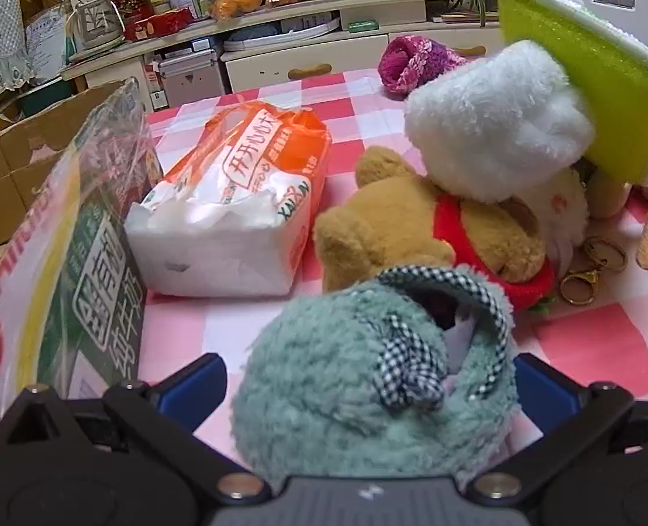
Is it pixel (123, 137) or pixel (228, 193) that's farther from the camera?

pixel (123, 137)

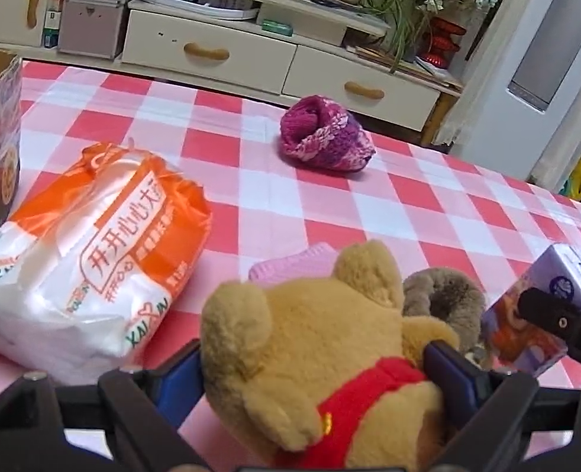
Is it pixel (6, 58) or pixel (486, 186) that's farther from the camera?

pixel (486, 186)

